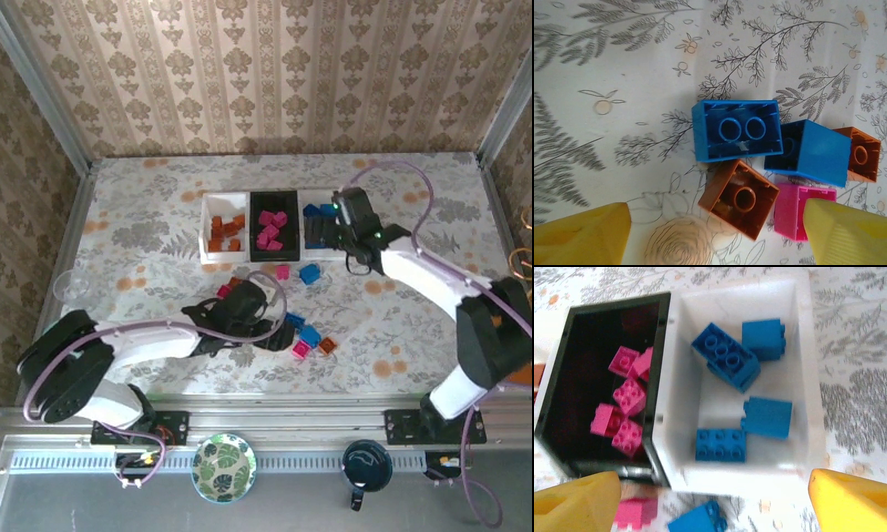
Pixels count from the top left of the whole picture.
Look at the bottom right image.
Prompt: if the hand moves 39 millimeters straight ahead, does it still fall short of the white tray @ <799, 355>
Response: Yep

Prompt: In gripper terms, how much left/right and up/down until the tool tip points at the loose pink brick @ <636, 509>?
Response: Left 72 millimeters, down 107 millimeters

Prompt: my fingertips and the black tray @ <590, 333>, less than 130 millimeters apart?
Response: Nope

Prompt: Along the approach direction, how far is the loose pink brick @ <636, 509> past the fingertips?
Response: 68 millimeters

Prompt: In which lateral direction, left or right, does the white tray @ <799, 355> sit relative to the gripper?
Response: Right

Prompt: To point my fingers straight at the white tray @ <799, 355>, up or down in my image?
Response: Up

